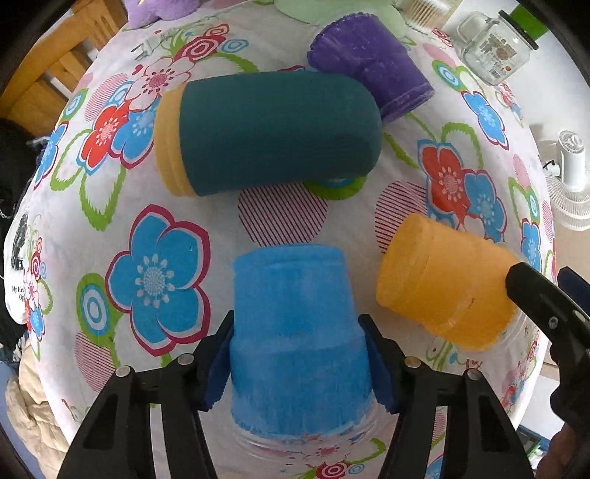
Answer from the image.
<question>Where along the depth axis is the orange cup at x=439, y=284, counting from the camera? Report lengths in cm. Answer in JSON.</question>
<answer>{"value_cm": 8.6}</answer>
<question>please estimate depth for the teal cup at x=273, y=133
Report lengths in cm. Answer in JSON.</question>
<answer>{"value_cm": 8.5}</answer>
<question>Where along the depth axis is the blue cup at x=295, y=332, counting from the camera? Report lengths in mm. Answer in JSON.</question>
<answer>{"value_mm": 76}</answer>
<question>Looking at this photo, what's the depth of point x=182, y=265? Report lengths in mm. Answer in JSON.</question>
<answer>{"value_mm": 126}</answer>
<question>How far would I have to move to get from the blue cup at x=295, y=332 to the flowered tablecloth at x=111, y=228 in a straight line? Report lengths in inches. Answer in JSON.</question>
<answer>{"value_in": 5.8}</answer>
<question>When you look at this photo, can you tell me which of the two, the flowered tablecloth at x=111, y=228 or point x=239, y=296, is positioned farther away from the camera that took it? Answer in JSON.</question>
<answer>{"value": "flowered tablecloth at x=111, y=228"}</answer>
